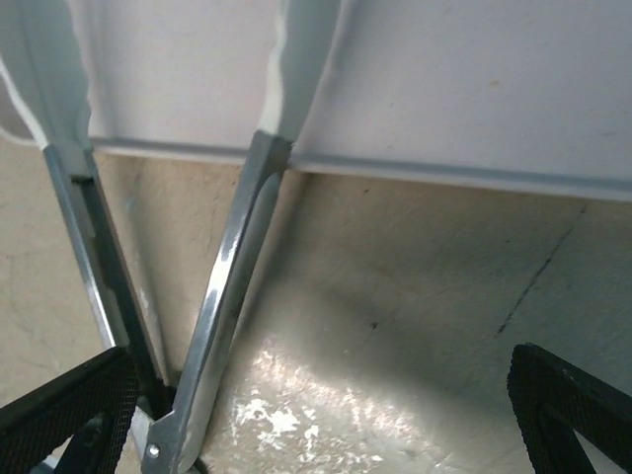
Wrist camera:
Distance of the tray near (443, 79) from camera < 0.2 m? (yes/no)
Yes.
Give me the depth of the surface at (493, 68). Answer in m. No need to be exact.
0.13 m.
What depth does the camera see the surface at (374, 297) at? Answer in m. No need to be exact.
0.14 m.
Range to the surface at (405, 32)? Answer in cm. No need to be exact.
14 cm.
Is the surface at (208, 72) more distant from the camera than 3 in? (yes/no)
Yes.
